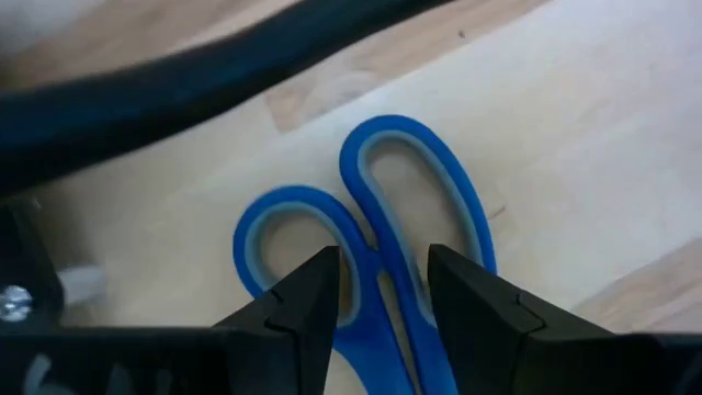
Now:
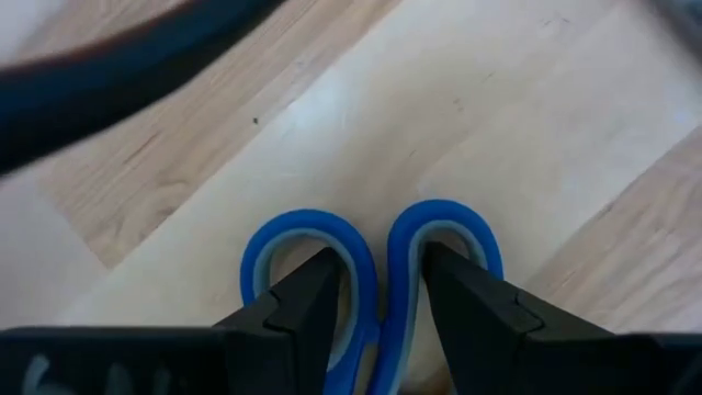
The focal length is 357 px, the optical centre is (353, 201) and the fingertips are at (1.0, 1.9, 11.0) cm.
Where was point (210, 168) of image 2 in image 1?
[412, 63]
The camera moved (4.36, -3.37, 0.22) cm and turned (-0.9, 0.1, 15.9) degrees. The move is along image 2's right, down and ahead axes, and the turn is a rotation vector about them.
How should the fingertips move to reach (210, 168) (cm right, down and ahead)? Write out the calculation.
Match in image 1: (412, 63)
Lens distortion: small
Without the rotation = (412, 63) rotated by (0.9, -0.1, -15.9) degrees = (371, 46)
Parallax in x = 371 - 210 = 161 px
Pixels from centre = 371 - 353 = 18 px
Depth = (focal length * move right - pixels from centre * move ahead) / parallax = (357 * 4.36 - 18 * 0.22) / 161 = (1556.52 - 3.96) / 161 = 1552.56 / 161 = 9.6 cm
Right of the camera = (x - centre x) * depth / focal length = (210 - 353) * 9.6 / 357 = -3.8 cm
Down from the camera = (y - centre y) * depth / focal length = (168 - 201) * 9.6 / 357 = -0.9 cm
Offset = (right, down, depth) - fingertips = (-3.8, -0.9, 9.6) - (1.0, 1.9, 11.0) = (-4.8, -2.8, -1.4) cm
Between the fingers? no
